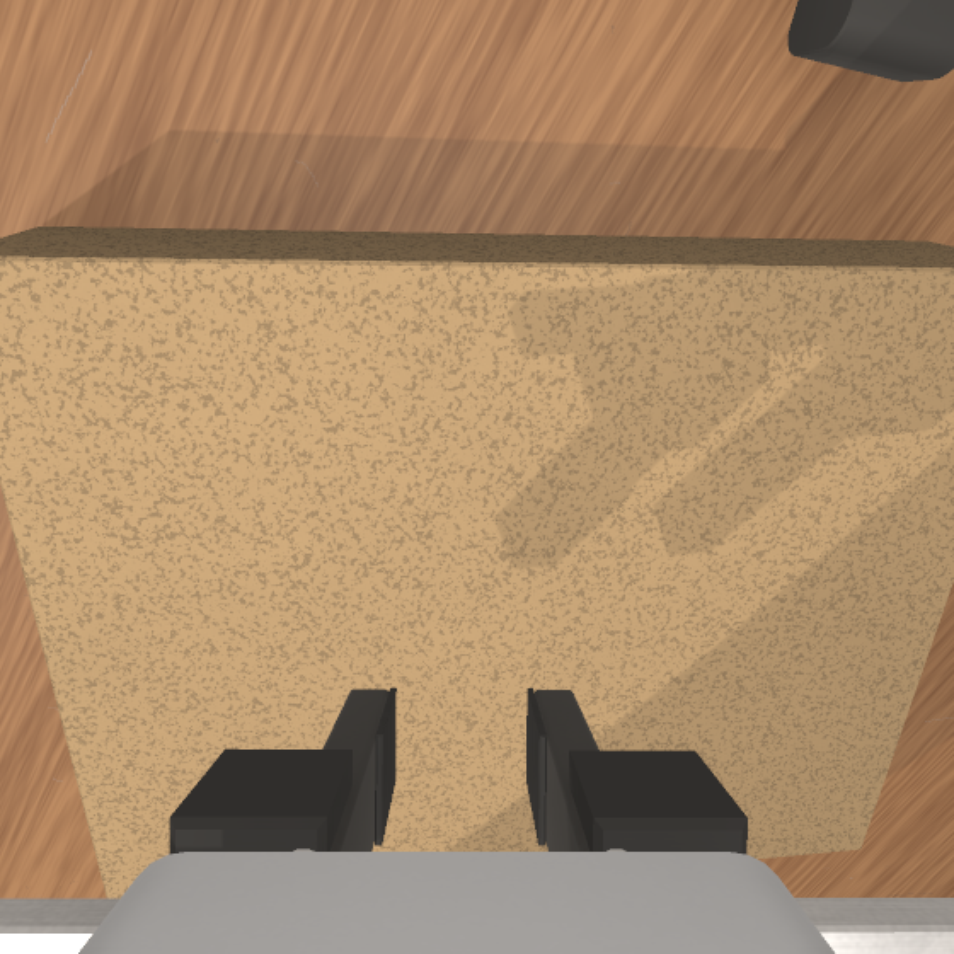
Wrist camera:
1. What horizontal-and-vertical displacement aligns the gripper with the box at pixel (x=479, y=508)? Reply in plain English.
Adjust 0.4 cm to the right and 4.4 cm up.
2. what in-plane offset gets the end effector aligned with the spot at pixel (x=41, y=493) in the wrist cam view
Reply in plain English.
Go 9.4 cm to the left and 4.8 cm up.
3. By how much should the gripper move forward to bring its tips level with the charger? Reply in plain English.
Around 2.2 cm to go.
4. Please estimate how far the box lies ahead of the gripper tips along its pointing axis. Reply in plain English.
Roughly 3.3 cm ahead of the tips.
5. Move the jaws to point at the charger: how far each way? Reply in plain English.
Needs 9.5 cm to the right and 15.3 cm up to point at the charger.
